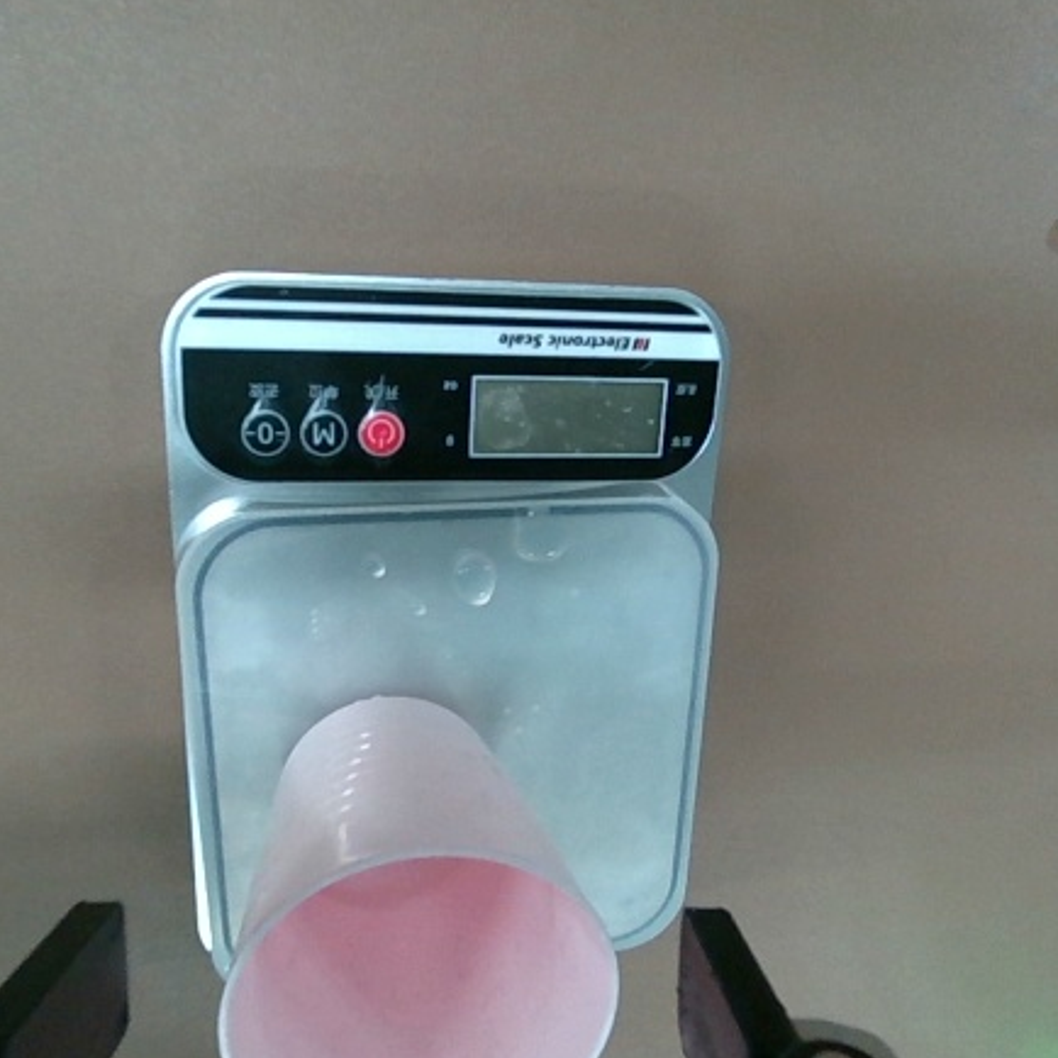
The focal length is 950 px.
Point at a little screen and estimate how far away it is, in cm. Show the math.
Pixel: (569, 415)
Endpoints: (471, 416), (664, 416)
Apparent size = 664 - 471 = 193 px
Actual size ≈ 5.5 cm
Depth = focal length * actual size / apparent size = 950 * 5.5 / 193 = 27.1 cm
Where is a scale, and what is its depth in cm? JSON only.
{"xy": [447, 610], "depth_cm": 25.1}
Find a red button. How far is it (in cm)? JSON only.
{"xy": [381, 430], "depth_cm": 24.5}
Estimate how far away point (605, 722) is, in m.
0.272
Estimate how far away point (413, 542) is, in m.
0.243
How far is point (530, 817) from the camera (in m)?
0.206
